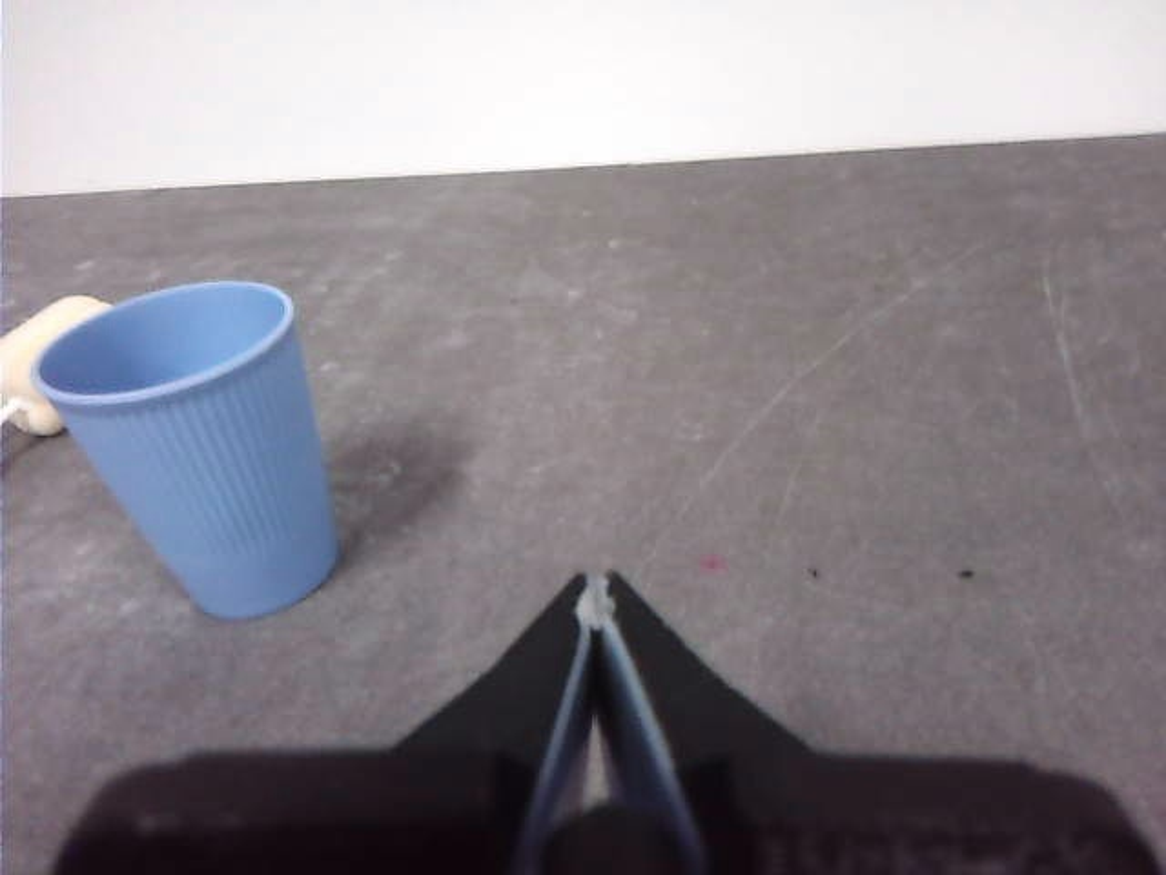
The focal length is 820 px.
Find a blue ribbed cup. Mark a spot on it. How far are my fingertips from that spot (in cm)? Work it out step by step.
Where the fingertips would meet: pixel (596, 593), depth ≈ 13.4 cm
Blue ribbed cup: pixel (179, 387), depth ≈ 24.5 cm
Forward = object depth − fingertip depth = 24.5 − 13.4 = 11.1 cm
Right of the fingertips ≈ -12.4 cm
Down from the fingertips ≈ -4.0 cm
Straight-line distance = √(forward² + right² + down²) = √(11.1² + (-12.4)² + (-4.0)²) = 17.1 cm
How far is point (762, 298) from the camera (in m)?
0.486
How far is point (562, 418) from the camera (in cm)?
40.1
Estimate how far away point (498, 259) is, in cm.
57.8
